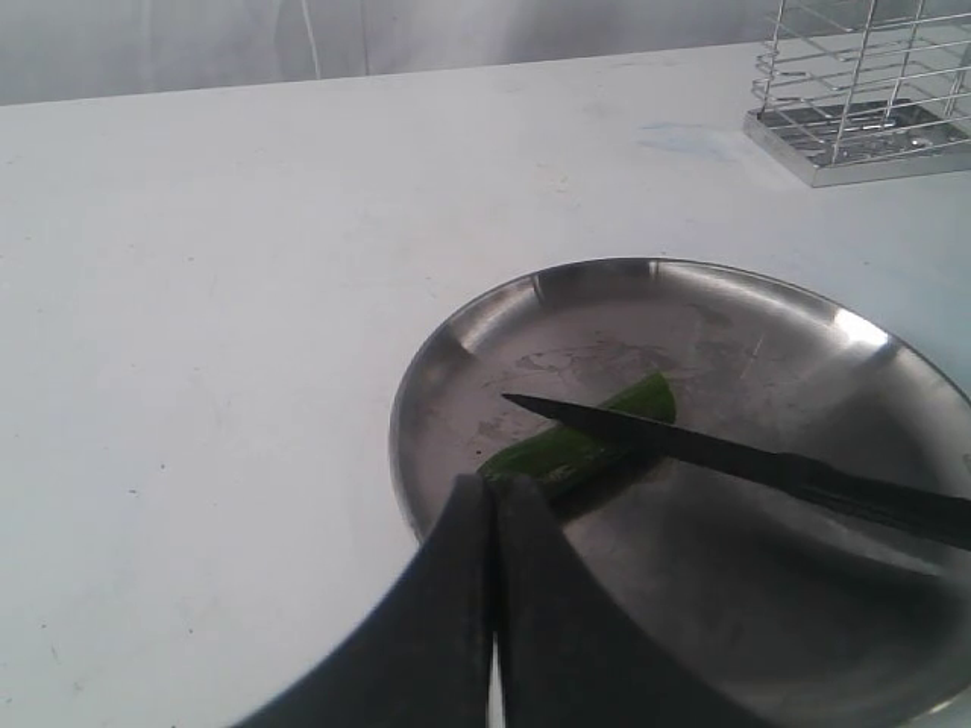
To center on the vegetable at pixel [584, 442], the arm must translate right.
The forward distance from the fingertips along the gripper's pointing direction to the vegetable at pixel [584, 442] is 17.1 cm.
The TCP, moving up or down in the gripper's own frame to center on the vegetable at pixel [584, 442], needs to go 7.9 cm down.
